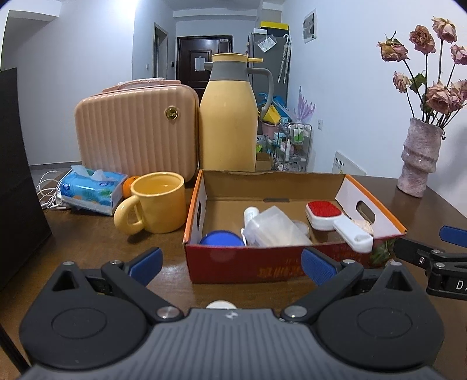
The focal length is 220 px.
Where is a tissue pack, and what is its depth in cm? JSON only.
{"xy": [90, 187], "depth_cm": 36.6}
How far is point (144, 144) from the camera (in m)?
0.448
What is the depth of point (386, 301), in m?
0.055
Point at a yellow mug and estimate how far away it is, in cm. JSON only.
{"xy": [159, 202], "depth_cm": 33.1}
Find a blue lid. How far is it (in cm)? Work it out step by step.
Location: (222, 238)
Opposite edges: (202, 237), (241, 239)
Span in pixels = sqrt((241 - 202)^2 + (239 - 237)^2) = 39 px
Actual span: about 5.5 cm
Distance from the camera = focal length * actual span / span in pixels = 220 * 5.5 / 39 = 31.0 cm
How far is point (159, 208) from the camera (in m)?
0.336
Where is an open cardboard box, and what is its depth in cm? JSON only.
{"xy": [193, 210], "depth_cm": 30.3}
